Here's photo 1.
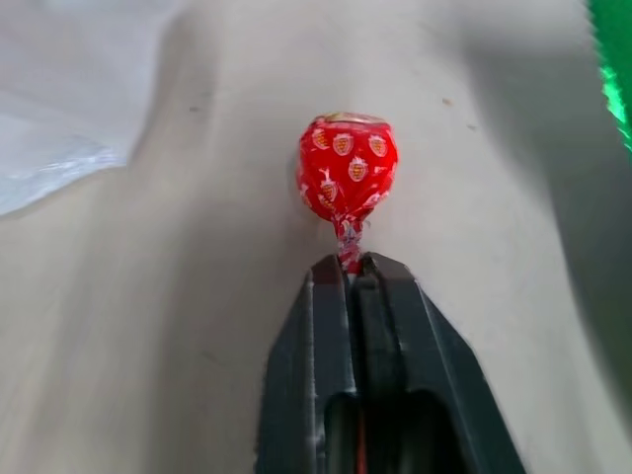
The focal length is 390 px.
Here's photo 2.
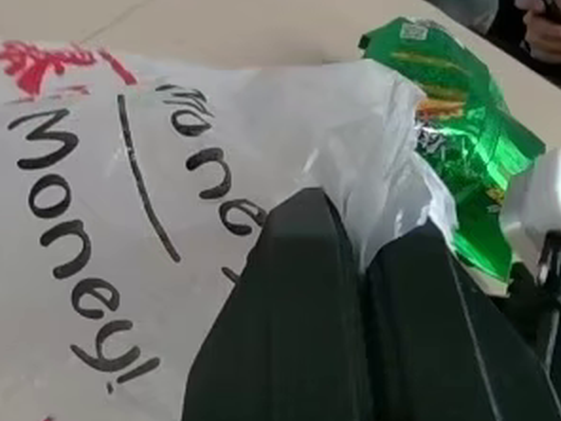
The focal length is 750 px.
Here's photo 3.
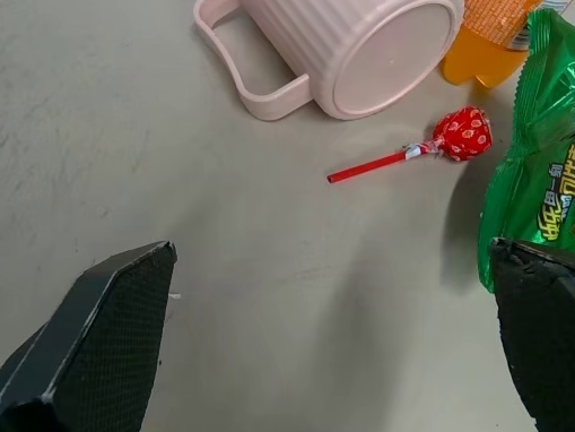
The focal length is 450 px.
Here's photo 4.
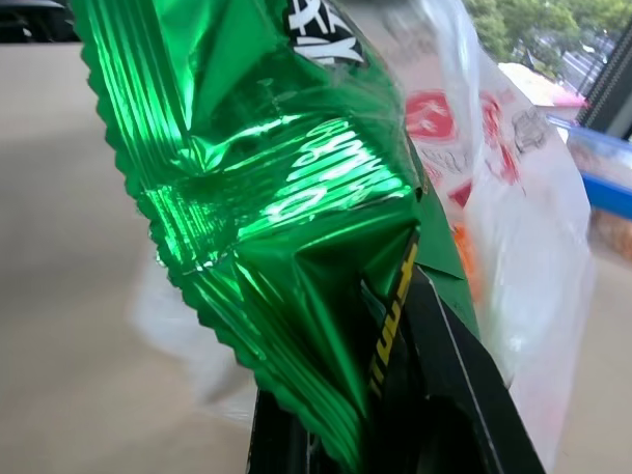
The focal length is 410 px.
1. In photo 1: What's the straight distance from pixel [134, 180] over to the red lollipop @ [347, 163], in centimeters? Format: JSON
{"value_cm": 6.3}
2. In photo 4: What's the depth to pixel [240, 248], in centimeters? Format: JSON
{"value_cm": 6.1}
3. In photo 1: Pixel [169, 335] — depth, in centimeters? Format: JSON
{"value_cm": 9.6}
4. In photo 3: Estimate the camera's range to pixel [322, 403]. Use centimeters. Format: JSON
{"value_cm": 15.6}
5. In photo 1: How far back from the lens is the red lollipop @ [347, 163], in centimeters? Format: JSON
{"value_cm": 10.0}
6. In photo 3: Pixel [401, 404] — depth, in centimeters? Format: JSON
{"value_cm": 16.2}
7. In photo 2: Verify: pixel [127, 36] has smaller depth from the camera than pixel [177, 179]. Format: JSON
{"value": false}
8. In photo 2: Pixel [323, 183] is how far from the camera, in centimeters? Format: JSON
{"value_cm": 9.7}
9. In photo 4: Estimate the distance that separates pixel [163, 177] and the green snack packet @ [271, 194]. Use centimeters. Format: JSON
{"value_cm": 1.7}
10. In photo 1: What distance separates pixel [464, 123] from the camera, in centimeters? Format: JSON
{"value_cm": 12.9}
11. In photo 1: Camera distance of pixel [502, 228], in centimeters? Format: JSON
{"value_cm": 11.2}
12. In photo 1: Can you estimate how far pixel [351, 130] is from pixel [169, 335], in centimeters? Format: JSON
{"value_cm": 7.0}
